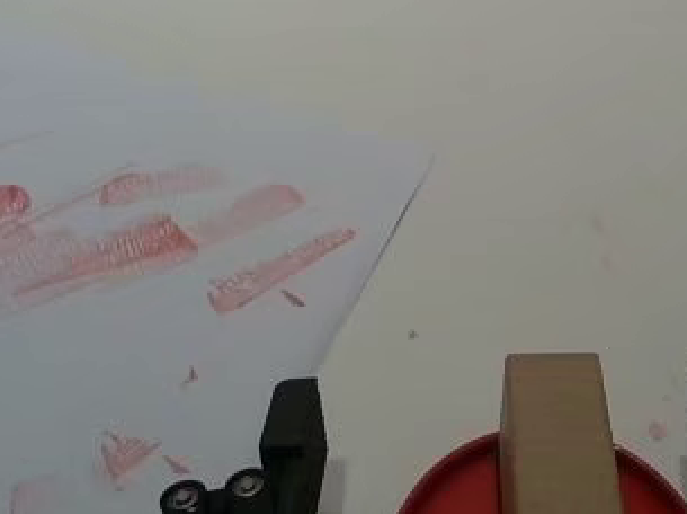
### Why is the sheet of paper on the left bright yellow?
It isn't yellow; it's white.

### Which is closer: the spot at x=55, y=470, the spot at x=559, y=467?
The spot at x=559, y=467.

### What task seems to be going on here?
Making marks on paper, perhaps by stamping

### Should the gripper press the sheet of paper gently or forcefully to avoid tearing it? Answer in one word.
Gently

